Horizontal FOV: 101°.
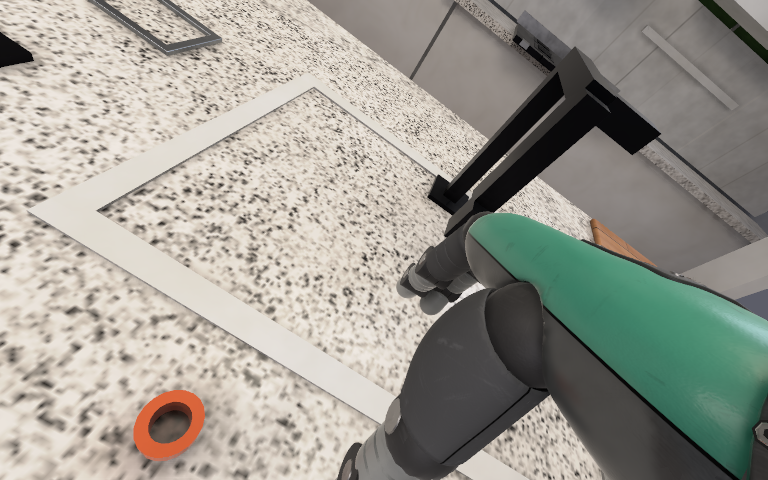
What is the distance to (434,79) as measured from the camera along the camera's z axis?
2744 mm

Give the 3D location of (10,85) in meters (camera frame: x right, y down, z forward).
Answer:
(-0.397, -0.164, 0.337)

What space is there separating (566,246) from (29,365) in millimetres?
352

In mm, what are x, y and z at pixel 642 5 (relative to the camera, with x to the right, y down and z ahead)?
(2038, -1849, 2499)

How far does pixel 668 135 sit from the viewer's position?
2.969 meters

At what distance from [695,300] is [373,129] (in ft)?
2.032

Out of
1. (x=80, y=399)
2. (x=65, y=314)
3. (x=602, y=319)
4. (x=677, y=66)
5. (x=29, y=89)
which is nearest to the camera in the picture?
(x=602, y=319)

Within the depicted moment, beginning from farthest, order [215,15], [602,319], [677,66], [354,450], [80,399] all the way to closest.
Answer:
[677,66], [215,15], [80,399], [354,450], [602,319]

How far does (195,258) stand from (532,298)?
338 mm

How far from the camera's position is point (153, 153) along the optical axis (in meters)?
0.369

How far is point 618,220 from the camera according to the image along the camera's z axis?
2.984 meters

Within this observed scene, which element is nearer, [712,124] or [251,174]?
[251,174]

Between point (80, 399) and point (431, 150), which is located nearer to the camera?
point (80, 399)

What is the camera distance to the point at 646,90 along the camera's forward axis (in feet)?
9.240

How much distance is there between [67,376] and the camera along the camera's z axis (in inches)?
9.30

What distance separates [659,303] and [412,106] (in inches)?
31.68

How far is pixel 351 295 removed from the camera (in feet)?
1.298

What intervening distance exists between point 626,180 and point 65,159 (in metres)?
3.455

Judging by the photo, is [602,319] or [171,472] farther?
[171,472]

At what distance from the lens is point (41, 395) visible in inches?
8.85

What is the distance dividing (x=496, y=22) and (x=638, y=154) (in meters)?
1.571

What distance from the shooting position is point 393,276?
44.7cm

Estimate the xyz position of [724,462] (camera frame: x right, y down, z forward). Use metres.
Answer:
(0.052, 0.034, 0.049)
